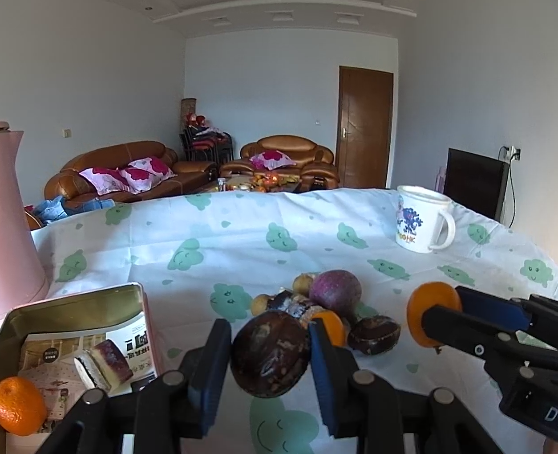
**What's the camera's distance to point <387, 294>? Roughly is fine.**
29 cm

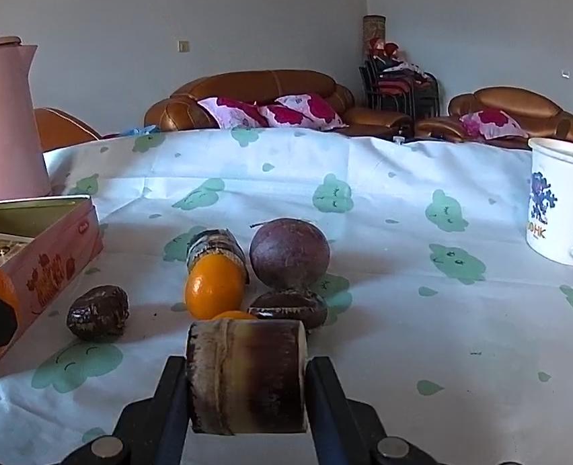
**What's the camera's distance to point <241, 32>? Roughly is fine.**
316 cm

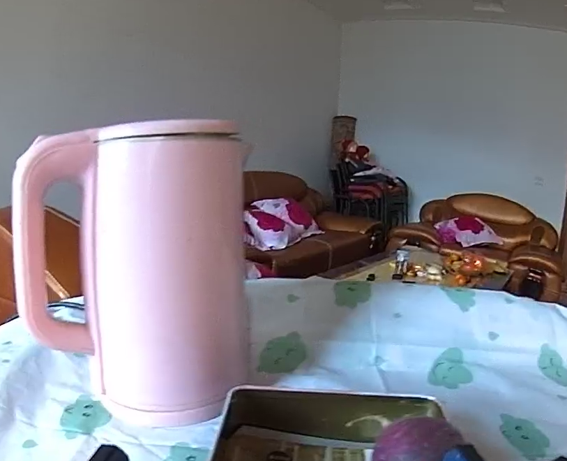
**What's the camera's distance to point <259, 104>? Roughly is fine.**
373 cm

